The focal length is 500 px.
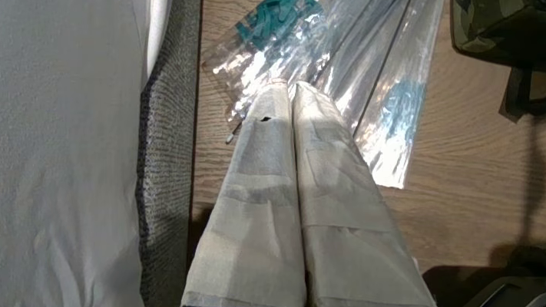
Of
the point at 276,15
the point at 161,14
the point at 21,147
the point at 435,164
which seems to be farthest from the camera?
the point at 435,164

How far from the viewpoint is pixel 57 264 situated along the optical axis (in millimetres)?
174

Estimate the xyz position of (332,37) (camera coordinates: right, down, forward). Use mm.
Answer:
(71, -141, 609)

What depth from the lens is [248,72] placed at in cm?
60.3

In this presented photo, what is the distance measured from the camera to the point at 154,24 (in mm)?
290

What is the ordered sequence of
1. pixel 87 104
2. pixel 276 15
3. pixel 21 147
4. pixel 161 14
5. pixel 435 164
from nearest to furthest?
pixel 21 147
pixel 87 104
pixel 161 14
pixel 276 15
pixel 435 164

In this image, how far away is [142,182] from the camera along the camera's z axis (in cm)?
32.4

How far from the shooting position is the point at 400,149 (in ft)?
2.12

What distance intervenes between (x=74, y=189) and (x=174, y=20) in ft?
0.69

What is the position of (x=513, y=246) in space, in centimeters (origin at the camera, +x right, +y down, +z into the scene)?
(30.3, 11.8, 66.0)

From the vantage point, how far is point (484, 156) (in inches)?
26.00

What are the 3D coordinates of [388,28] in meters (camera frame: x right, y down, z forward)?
(0.144, -0.157, 0.630)

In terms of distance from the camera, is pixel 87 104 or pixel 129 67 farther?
pixel 129 67

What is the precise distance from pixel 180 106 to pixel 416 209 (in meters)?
0.37

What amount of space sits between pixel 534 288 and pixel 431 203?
9.59 inches

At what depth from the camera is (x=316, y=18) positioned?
23.78 inches

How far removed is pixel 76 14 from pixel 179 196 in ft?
0.89

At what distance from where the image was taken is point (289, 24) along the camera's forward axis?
1.956 feet

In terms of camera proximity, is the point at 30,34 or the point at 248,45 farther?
the point at 248,45

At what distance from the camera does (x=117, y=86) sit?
23.5cm

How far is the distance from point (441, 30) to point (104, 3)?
544mm

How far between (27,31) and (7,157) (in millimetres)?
39

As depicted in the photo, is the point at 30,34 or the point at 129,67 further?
the point at 129,67
